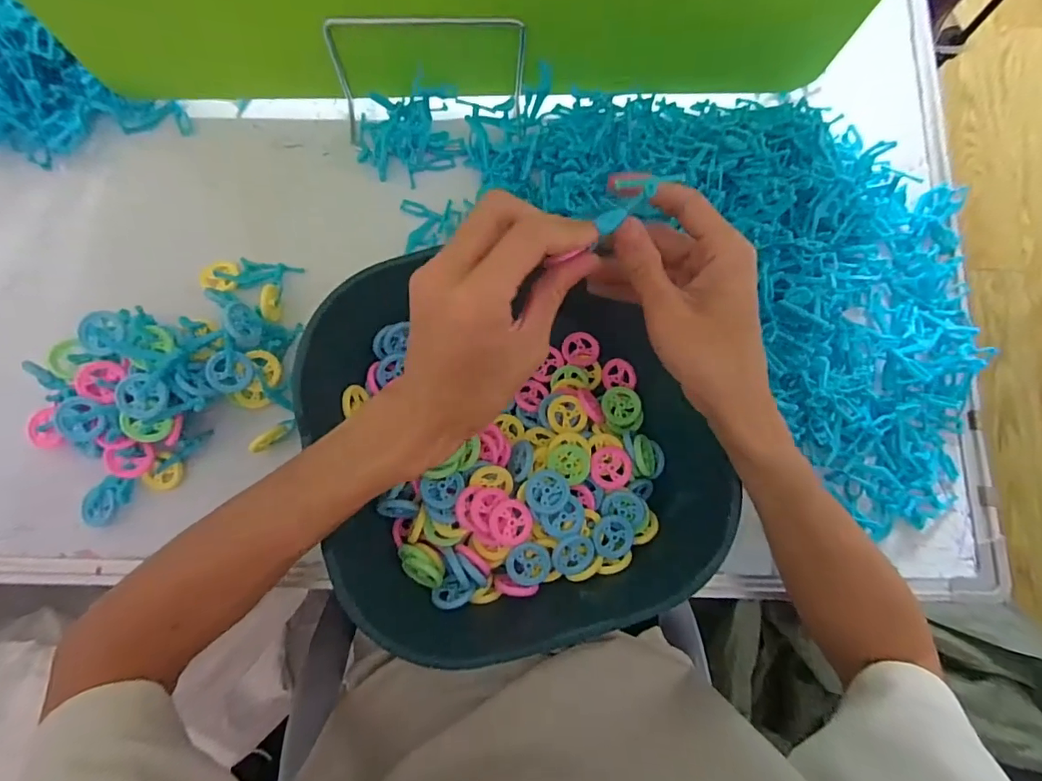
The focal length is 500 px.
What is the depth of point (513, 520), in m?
0.332
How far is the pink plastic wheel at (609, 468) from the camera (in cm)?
35.4
